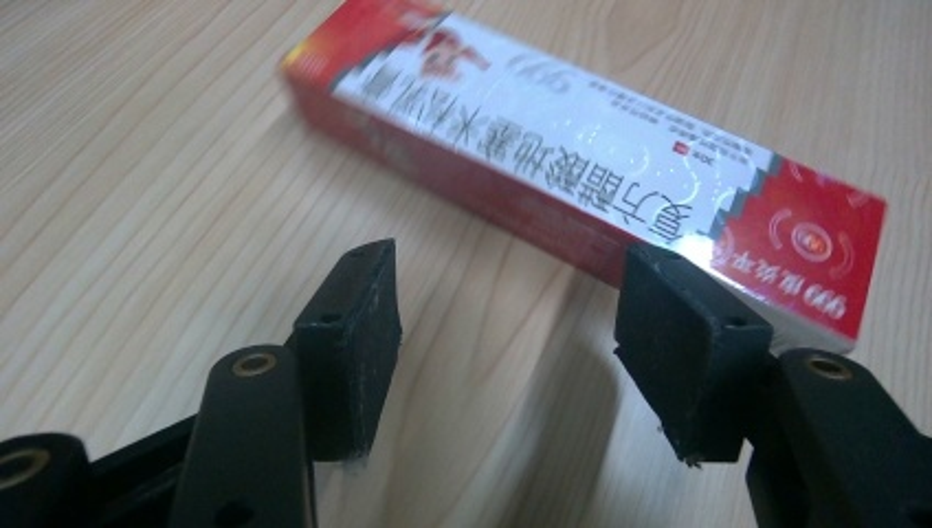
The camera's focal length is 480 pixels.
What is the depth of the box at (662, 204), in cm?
11.0
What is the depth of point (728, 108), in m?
0.148
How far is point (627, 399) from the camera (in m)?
0.108
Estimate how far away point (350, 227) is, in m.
0.125
